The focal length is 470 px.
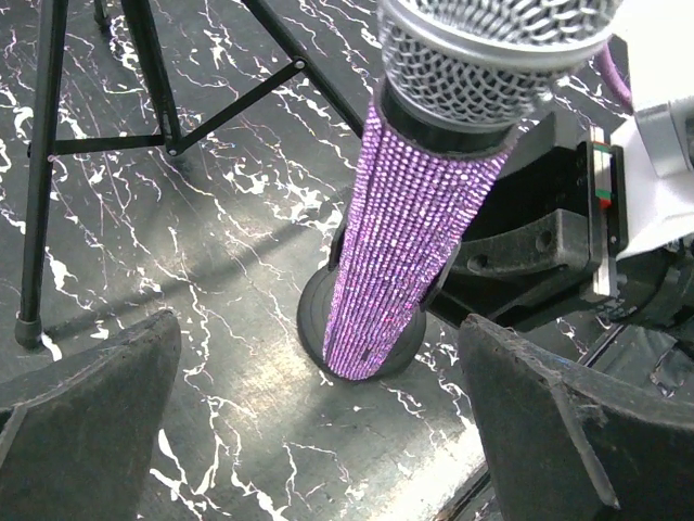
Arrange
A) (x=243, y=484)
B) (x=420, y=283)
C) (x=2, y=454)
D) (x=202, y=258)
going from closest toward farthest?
(x=2, y=454)
(x=420, y=283)
(x=243, y=484)
(x=202, y=258)

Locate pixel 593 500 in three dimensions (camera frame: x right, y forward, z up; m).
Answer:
(0.040, 0.077, -0.039)

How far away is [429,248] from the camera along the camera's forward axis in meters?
0.16

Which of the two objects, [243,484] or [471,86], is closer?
[471,86]

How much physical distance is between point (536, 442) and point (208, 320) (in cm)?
33.4

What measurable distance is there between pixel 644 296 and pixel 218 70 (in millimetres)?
467

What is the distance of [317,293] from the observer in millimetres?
404

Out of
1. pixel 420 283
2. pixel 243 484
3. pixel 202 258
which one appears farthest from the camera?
pixel 202 258

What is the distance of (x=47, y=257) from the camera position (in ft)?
1.29

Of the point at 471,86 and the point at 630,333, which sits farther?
the point at 630,333

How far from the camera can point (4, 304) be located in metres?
0.37

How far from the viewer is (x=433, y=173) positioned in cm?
13.3

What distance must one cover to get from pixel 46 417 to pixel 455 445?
35.6cm

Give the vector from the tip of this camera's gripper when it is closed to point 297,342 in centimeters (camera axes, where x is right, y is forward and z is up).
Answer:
(-3.3, 24.6, -5.0)

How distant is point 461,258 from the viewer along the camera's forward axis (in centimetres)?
21.8

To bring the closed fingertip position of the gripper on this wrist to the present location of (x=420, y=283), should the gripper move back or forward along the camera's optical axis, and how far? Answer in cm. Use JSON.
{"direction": "forward", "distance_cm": 3.6}

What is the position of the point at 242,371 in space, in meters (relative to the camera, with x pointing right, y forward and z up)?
(-0.086, 0.378, -0.091)

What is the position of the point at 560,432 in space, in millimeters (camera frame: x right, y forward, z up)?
(39, 88, -32)

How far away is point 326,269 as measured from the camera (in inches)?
16.59

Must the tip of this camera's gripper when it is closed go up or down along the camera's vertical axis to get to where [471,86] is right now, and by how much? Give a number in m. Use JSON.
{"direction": "up", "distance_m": 0.059}

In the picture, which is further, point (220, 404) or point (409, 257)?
point (220, 404)

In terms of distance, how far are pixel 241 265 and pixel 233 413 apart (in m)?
0.13

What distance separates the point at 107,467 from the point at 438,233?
112mm

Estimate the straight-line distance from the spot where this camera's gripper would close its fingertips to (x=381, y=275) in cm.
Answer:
3.9

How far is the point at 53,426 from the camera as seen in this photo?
77mm

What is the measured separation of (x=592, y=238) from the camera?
0.582 ft

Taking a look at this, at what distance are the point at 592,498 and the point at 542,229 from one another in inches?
4.90
